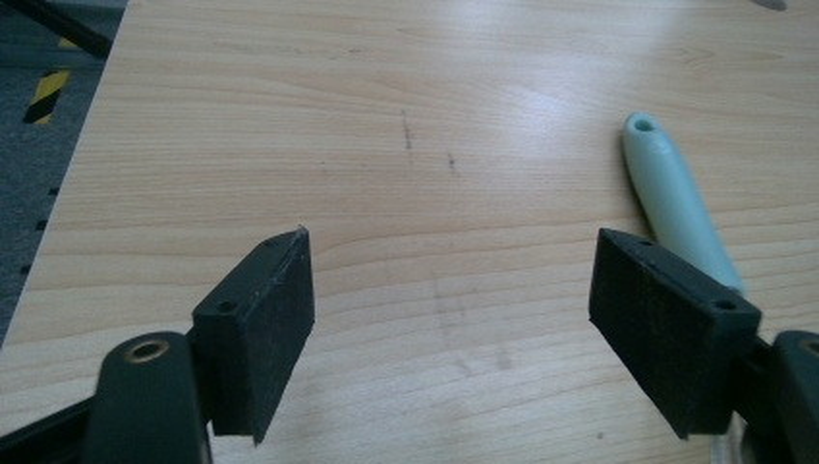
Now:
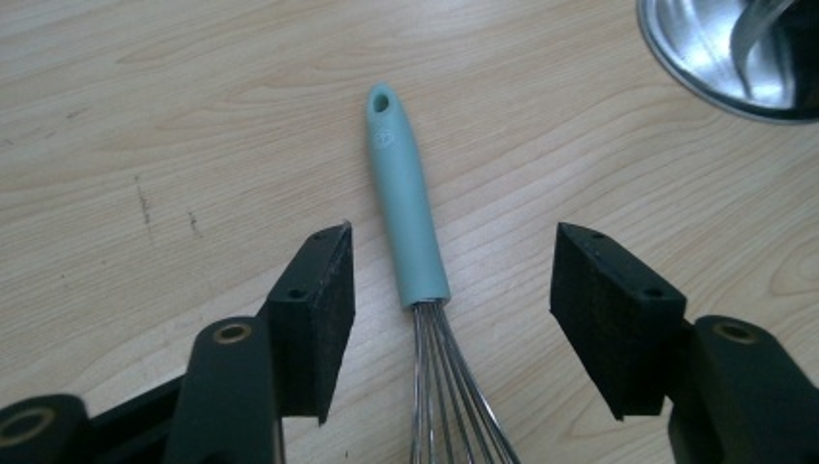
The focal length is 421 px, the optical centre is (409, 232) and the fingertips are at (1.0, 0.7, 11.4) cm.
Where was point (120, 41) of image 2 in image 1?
[402, 17]
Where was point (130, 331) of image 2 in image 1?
[379, 231]
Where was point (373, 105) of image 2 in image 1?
[635, 125]
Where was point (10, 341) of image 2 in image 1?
[263, 198]
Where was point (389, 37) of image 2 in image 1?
[632, 90]
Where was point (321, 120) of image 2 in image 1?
[573, 127]
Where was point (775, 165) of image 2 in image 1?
out of view
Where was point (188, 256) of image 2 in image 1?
[444, 187]
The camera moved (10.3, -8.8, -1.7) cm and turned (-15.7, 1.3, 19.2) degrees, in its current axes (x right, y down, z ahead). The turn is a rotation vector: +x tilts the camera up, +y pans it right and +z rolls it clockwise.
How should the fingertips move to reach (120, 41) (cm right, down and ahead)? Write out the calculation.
In image 1: (402, 17)
Lens distortion: small
Corrected for the turn = (402, 17) rotated by (15.7, -1.3, -19.2) degrees = (283, -135)
Shift in y = -135 − 41 = -176 px
Pixels from centre = -135 − 232 = -367 px
Depth = (focal length × move down − pixels from centre × move ahead) ÷ shift = (421 × (-8.8) − (-367) × (-1.7)) ÷ (-176) = (-3704.8 − 623.9) ÷ (-176) = -4328.7 ÷ (-176) = 24.6 cm
Right of the camera ≈ -17.1 cm
Down from the camera ≈ -11.2 cm
Offset = (right, down, depth) − fingertips = (-17.1, -11.2, 24.6) − (1.0, 0.7, 11.4) = (-18.1, -11.9, 13.2) cm
Is that point where the fingertips would close? no
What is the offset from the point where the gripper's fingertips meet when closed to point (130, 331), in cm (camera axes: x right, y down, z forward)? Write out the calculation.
In image 1: (379, 231)
Lens distortion: small
Corrected for the turn = (379, 231) rotated by (15.7, -1.3, -19.2) degrees = (350, 127)
Shift in x = 350 − 130 = 220 px
Pixels from centre = 350 − 409 = -59 px
Depth = (focal length × move right − pixels from centre × move ahead) ÷ shift = (421 × 10.3 − (-59) × (-1.7)) ÷ 220 = (4336.3 − 100.3) ÷ 220 = 4236 ÷ 220 = 19.3 cm
Right of the camera ≈ -13.0 cm
Down from the camera ≈ 4.6 cm
Offset = (right, down, depth) − fingertips = (-13.0, 4.6, 19.3) − (1.0, 0.7, 11.4) = (-14.0, 3.9, 7.9) cm
Is that point where the fingertips would close? no
